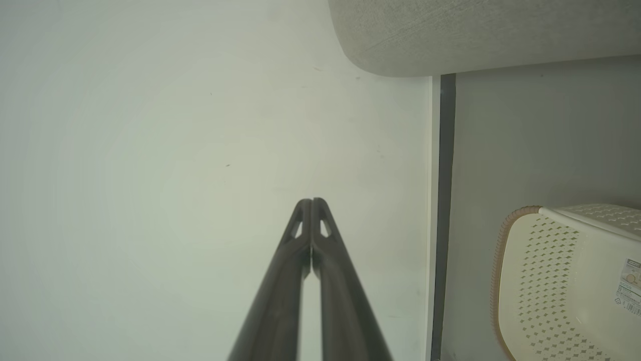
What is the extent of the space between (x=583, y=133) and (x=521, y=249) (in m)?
0.197

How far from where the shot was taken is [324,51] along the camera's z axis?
519mm

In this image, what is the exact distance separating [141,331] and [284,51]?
32.24 inches

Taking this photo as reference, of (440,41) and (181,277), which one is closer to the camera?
(440,41)

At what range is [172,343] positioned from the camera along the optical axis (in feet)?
2.278

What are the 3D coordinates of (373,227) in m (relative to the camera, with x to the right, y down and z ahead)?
(0.151, 0.132, 0.694)

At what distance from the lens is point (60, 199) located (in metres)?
0.516

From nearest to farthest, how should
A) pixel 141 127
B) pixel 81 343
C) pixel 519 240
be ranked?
pixel 519 240 < pixel 141 127 < pixel 81 343

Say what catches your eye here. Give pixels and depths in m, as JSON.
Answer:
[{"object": "basket", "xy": [566, 281], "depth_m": 0.406}]

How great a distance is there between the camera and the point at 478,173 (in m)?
0.567

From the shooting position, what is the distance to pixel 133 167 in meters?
0.527

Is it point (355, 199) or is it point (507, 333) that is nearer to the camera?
point (507, 333)

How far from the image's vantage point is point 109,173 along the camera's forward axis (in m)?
0.520

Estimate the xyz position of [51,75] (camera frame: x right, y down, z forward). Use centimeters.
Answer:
(-51.6, -20.3, 44.1)

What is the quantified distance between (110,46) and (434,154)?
753 millimetres

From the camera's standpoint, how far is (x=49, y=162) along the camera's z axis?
1.604ft

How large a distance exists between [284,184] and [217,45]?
326 millimetres

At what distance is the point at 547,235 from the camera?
1.252 ft
